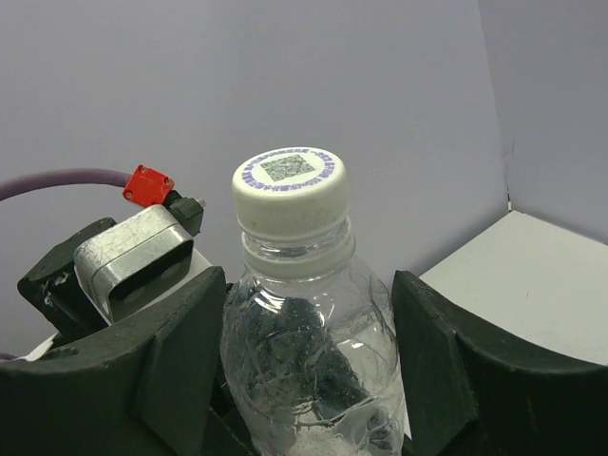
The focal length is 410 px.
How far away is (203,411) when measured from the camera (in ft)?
0.394

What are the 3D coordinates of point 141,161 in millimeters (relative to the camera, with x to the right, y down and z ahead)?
(-226, -92, 579)

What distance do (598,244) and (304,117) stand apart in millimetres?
608

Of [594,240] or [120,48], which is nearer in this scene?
[120,48]

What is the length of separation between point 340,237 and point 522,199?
36.36 inches

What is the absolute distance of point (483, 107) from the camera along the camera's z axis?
0.812 meters

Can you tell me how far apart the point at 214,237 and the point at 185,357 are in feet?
1.871

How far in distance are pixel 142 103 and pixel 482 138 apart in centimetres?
64.7

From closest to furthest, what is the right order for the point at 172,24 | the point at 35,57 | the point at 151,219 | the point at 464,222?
the point at 151,219
the point at 35,57
the point at 172,24
the point at 464,222

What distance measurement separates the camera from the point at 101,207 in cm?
57.6

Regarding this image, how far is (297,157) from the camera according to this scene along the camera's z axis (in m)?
0.112

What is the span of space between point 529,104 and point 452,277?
361mm

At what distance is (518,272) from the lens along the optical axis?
2.566 ft

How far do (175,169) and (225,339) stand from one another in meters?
0.505

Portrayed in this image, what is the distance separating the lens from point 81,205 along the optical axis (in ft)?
1.853

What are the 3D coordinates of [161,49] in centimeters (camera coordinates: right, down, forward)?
(-18.6, -23.3, 54.2)

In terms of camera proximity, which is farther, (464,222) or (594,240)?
(464,222)

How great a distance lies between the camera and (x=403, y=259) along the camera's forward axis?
0.856m

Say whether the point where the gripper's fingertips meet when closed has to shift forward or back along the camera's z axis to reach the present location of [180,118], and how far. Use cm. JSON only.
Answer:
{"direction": "forward", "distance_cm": 43.1}

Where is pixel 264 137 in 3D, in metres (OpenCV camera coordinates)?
(-0.060, -0.141, 0.641)

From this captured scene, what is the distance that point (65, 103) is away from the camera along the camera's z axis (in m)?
0.518

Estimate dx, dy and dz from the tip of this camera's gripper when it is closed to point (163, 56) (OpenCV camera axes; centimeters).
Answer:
(-18.6, -24.4, 39.6)

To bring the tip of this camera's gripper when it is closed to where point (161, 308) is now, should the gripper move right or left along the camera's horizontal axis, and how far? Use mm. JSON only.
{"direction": "left", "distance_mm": 38}

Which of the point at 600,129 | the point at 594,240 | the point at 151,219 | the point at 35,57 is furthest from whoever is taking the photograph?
the point at 594,240

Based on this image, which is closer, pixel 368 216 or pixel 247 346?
pixel 247 346

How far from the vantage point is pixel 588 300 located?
0.674 meters

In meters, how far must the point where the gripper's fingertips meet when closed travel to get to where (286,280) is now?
0.036
